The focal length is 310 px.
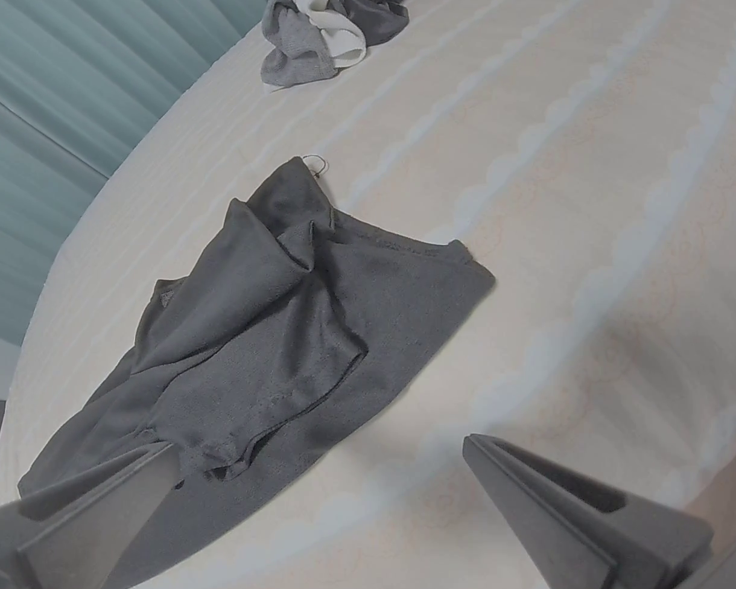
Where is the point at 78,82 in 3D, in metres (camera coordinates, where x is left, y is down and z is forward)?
(1.261, -0.979, 0.851)

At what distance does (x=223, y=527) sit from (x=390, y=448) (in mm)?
105

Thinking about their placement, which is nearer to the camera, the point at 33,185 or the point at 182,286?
the point at 182,286

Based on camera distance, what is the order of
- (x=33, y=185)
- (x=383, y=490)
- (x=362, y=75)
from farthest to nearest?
(x=33, y=185)
(x=362, y=75)
(x=383, y=490)

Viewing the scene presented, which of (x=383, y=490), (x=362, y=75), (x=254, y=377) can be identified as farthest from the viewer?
(x=362, y=75)

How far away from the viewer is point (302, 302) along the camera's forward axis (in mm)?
169

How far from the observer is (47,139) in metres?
0.91

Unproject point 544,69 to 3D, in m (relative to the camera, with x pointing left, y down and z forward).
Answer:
(-0.130, -0.154, 0.179)

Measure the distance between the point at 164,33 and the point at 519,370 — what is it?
171.4 centimetres

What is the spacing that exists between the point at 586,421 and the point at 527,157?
0.435ft

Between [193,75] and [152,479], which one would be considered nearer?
[152,479]

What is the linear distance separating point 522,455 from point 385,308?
0.09 metres

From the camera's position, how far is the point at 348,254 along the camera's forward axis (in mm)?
177

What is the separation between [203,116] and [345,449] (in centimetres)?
68.0

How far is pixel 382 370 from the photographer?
13.7 centimetres

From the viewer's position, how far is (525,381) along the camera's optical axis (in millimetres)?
117

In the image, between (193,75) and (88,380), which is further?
(193,75)

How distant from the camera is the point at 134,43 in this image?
0.89m

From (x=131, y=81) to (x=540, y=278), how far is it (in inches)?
67.79

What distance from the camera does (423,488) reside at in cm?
11.4

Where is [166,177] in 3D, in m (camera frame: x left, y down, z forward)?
(0.353, -0.213, 0.464)

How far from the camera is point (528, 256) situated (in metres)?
0.14

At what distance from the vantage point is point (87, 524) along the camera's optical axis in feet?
0.13
